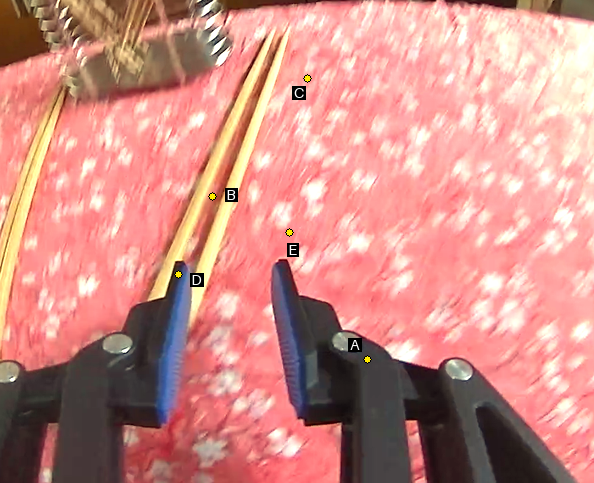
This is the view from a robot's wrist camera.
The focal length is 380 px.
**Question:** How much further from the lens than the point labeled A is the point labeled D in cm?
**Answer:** That's about 3.0 cm.

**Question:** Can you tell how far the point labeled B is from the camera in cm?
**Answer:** I'd say 18.2 cm.

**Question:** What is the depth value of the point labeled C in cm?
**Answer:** Somewhere near 24.2 cm.

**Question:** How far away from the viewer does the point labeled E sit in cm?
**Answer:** Maybe 17.0 cm.

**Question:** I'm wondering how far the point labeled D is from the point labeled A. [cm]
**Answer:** About 6.1 cm apart.

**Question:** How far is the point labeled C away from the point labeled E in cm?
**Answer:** Roughly 13.0 cm.

